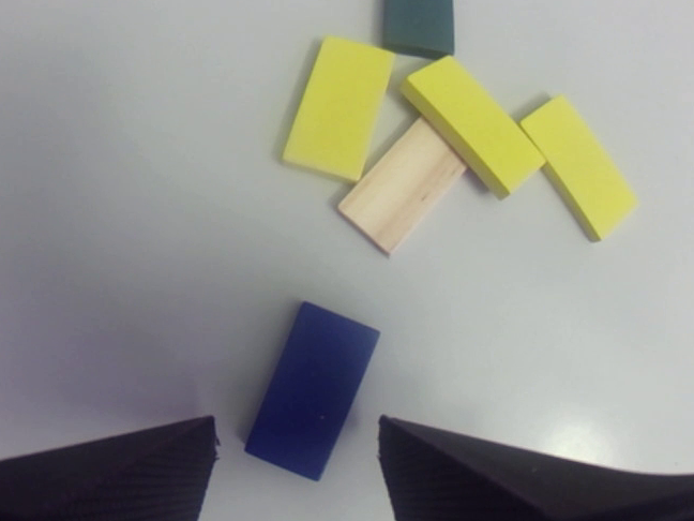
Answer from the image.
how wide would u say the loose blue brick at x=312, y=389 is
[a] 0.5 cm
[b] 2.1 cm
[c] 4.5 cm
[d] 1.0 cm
b
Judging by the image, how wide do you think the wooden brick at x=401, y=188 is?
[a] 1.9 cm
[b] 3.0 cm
a
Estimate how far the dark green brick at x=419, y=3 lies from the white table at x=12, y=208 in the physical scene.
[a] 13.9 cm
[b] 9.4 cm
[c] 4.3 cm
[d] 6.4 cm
a
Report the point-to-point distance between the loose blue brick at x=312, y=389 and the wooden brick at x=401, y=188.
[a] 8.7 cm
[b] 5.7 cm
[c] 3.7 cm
b
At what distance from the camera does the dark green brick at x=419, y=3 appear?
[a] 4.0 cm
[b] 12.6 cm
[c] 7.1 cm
b
